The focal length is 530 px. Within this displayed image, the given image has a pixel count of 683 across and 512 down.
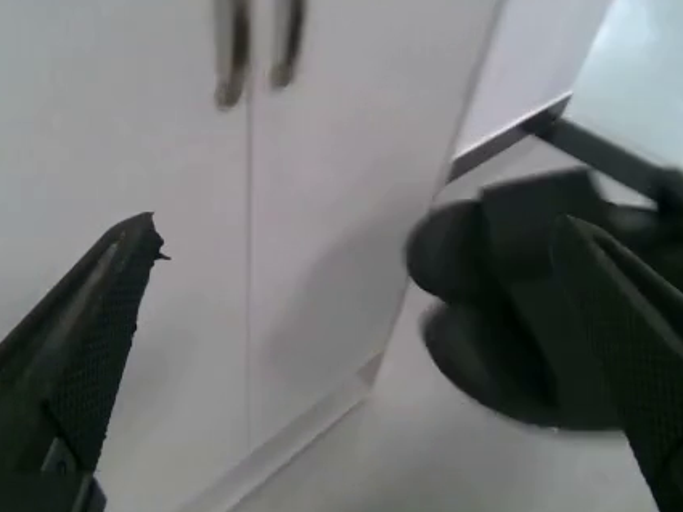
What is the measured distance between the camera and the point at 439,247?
0.360 meters

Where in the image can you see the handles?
(232,28)

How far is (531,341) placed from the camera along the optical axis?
0.342 metres

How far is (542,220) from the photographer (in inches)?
13.02

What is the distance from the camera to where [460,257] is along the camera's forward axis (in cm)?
35.3

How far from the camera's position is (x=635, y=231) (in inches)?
12.70

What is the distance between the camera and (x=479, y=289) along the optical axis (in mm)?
349

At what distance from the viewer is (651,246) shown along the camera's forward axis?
0.319 meters

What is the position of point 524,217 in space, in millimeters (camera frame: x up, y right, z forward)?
(24, 115, 338)

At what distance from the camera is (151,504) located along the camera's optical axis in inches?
17.85
